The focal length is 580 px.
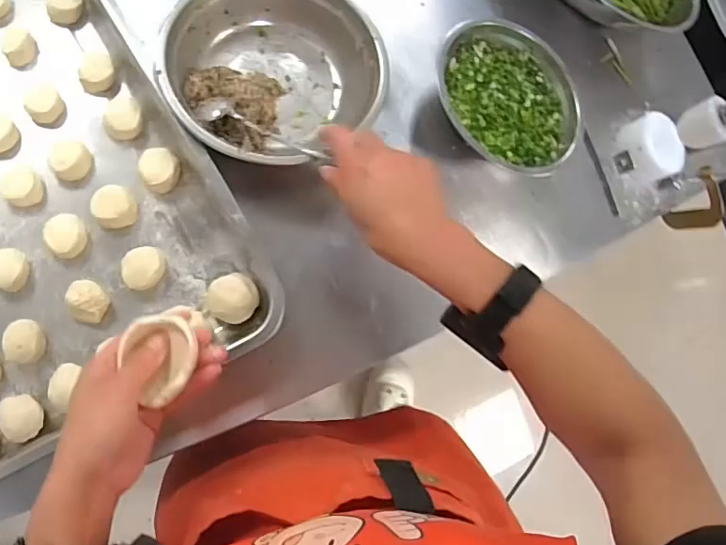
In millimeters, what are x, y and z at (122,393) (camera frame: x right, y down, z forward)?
(-152, 77, 341)

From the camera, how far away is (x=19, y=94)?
0.50 m

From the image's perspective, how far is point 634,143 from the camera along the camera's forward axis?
62.5cm

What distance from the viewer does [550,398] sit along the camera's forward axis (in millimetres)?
375

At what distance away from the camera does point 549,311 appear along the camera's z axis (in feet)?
1.24

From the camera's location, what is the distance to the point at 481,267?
40.1cm

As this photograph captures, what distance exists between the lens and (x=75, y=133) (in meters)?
0.52

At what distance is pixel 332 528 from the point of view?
0.32 meters

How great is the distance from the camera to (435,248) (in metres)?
0.40

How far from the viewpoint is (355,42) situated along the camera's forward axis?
556mm
